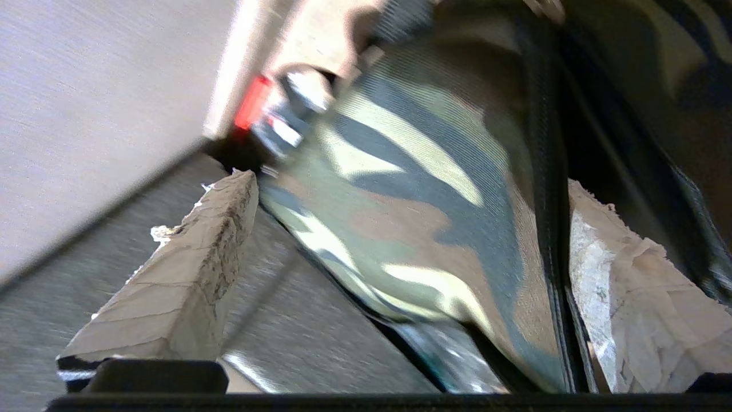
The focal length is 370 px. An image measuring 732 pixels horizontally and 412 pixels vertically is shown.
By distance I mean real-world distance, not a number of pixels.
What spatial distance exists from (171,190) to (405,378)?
0.561 m

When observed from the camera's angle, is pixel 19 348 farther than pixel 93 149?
Yes

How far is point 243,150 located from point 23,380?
452 mm

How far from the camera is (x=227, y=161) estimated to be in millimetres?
680

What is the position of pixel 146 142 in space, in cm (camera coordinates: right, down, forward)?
(-27.3, -8.1, 45.2)

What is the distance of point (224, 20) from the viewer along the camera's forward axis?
0.341 m

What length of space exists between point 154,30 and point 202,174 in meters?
0.367

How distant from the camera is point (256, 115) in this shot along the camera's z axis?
622 millimetres

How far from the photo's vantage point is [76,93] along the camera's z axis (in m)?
0.274

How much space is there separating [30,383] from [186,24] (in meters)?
0.490

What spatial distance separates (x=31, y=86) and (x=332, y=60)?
28.8 cm

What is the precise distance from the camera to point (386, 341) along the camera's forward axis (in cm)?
74.7

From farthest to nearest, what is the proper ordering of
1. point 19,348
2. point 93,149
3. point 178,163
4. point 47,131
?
point 178,163
point 19,348
point 93,149
point 47,131

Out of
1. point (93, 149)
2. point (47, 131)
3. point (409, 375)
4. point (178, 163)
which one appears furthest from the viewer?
point (409, 375)

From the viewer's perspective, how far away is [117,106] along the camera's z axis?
33.1 centimetres

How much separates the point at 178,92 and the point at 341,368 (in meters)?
0.535

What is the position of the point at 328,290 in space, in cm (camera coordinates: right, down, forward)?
(-7.6, 15.7, 71.0)

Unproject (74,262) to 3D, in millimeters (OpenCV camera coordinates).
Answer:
(-411, 75, 512)

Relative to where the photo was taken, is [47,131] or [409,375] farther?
[409,375]

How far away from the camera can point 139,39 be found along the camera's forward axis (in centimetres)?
27.3

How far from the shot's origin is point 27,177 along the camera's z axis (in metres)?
0.320

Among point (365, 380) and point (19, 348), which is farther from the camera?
point (365, 380)

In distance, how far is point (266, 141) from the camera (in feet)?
2.200
